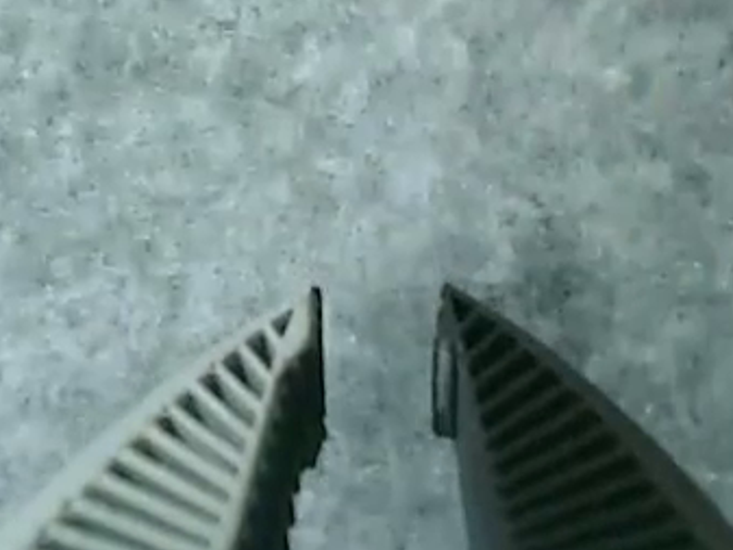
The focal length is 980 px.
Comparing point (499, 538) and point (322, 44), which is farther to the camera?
point (322, 44)

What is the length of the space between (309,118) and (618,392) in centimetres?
6.8

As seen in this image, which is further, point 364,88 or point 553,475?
point 364,88

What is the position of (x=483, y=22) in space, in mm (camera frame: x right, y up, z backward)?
(20, 43, -165)

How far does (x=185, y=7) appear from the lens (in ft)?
0.557

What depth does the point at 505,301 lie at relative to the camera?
0.158m

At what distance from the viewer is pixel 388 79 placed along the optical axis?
0.541 ft

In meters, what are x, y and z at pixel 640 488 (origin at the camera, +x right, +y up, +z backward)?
(0.028, -0.021, -0.099)

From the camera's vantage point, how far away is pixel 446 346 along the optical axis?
4.96 inches

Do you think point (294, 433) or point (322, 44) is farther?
point (322, 44)

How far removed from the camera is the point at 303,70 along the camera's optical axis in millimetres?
166

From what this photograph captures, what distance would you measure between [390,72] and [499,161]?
2.4cm

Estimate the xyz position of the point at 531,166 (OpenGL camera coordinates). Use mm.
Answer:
(27, 18, -161)

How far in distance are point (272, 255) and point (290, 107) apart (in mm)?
25

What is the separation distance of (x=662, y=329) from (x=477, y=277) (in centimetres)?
3.1

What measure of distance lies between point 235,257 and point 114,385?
0.091 ft

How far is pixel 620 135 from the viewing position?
160 mm

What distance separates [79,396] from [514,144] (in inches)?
3.20

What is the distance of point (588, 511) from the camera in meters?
0.097

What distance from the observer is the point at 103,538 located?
96 millimetres

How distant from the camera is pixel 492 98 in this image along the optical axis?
0.163 metres
